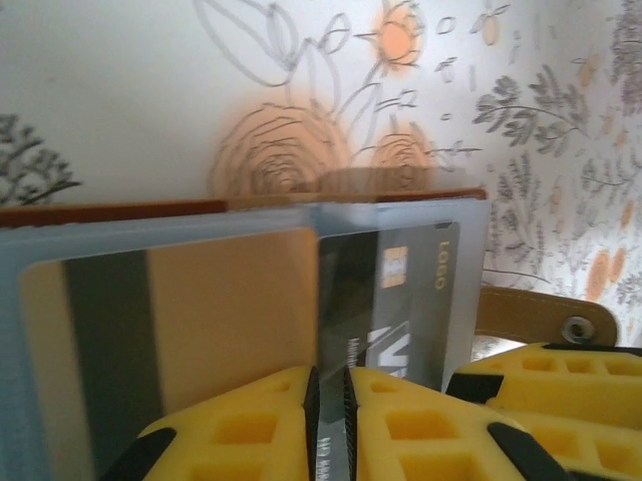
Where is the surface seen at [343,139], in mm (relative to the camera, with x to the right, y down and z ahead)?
(5, -27, 105)

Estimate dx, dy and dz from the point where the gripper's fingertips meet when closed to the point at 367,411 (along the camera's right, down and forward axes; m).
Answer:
(0.006, -0.005, -0.026)

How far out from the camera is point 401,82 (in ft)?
0.374

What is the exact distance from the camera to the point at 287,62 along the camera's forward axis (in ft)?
0.295

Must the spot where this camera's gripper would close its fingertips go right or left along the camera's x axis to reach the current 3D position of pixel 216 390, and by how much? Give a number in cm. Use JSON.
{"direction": "left", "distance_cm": 2.4}

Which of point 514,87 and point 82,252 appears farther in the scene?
point 514,87

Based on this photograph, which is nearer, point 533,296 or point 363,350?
point 363,350

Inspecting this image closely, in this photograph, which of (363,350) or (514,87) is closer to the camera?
(363,350)

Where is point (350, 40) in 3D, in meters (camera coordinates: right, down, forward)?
(0.007, -0.052, 0.100)

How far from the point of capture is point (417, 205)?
0.108 m

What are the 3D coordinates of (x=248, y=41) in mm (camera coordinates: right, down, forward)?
(-16, -43, 83)

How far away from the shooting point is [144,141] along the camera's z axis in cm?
7.5

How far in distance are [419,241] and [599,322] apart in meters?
0.080

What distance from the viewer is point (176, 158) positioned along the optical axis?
3.10 inches

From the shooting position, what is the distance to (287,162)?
0.095 metres

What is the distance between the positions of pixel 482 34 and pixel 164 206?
120 millimetres

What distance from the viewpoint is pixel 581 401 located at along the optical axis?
4.56 inches

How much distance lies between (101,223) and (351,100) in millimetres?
69

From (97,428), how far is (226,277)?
3.3cm

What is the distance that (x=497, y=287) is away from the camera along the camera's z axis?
16.0 centimetres

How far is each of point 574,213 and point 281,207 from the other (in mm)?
198

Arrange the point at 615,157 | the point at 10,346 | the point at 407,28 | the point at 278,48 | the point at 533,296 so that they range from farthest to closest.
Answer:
the point at 615,157 → the point at 533,296 → the point at 407,28 → the point at 278,48 → the point at 10,346

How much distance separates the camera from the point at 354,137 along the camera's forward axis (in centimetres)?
10.7

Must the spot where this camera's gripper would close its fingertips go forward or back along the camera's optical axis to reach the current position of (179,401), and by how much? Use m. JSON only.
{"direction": "back", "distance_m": 0.020}

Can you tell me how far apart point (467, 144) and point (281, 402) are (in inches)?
4.40

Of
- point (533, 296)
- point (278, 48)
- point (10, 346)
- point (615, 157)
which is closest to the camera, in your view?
point (10, 346)

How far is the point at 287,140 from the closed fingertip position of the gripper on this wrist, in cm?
5.9
